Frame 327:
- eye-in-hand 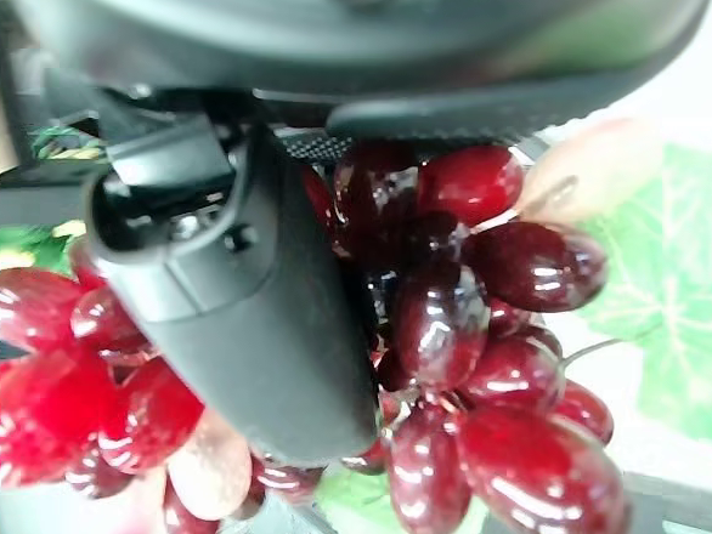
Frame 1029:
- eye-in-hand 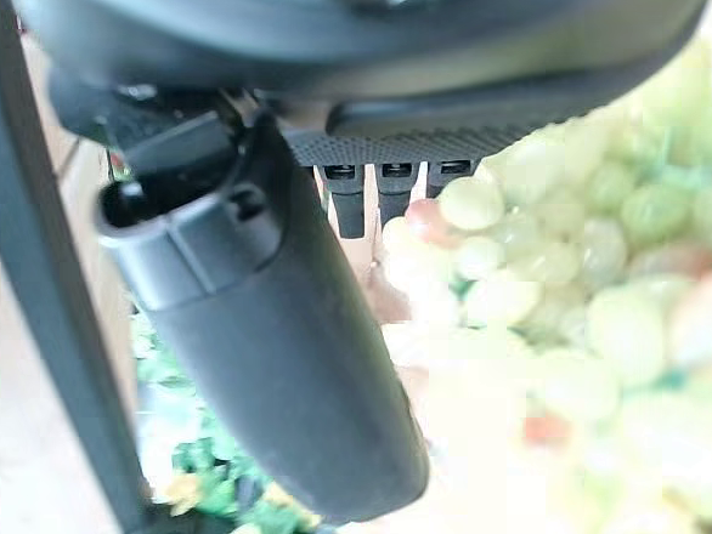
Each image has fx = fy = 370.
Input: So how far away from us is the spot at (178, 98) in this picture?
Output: Looks like 50 mm.
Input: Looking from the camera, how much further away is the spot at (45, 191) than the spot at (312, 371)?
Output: It's 57 mm farther away.
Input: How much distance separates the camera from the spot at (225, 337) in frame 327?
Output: 60 mm, roughly.
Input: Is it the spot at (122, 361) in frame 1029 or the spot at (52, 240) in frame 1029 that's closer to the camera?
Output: Pretty sure it's the spot at (52, 240) in frame 1029.
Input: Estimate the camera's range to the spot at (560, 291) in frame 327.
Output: Close to 87 mm.
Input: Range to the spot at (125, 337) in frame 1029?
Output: Roughly 187 mm from the viewpoint.
